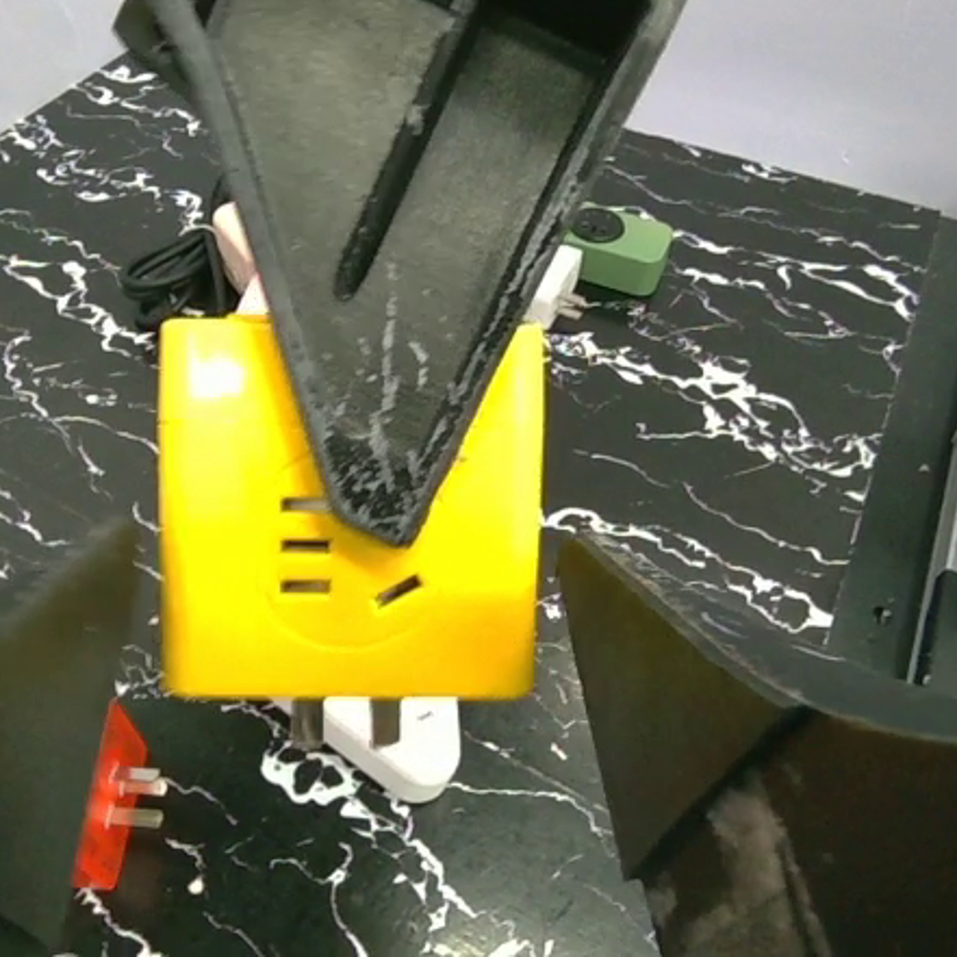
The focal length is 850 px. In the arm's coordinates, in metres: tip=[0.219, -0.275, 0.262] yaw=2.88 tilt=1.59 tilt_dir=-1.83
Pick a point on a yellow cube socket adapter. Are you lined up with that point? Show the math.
Yellow cube socket adapter: pixel (289, 604)
Spot straight below the gripper: (352, 553)
Gap right in the image ≈ -0.009 m
Gap up in the image ≈ -0.018 m
Image right, in the arm's axes = (cos(yaw), sin(yaw)) = (cos(2.88), sin(2.88)) = (-0.966, 0.259)
Image up, in the arm's axes = (-sin(yaw), cos(yaw)) = (-0.259, -0.966)
Move = gap right * image right + gap up * image up = -0.009 * (-0.966, 0.259) + (-0.018) * (-0.259, -0.966) = (0.013, 0.015) m
Goal = tip + move = (0.219, -0.275) + (0.013, 0.015) = (0.232, -0.260) m
Length of the move = sqrt(0.013^2 + 0.015^2) = 0.01985 m
Lined up (within 0.02 m)? 0.01985 < 0.02, so yes
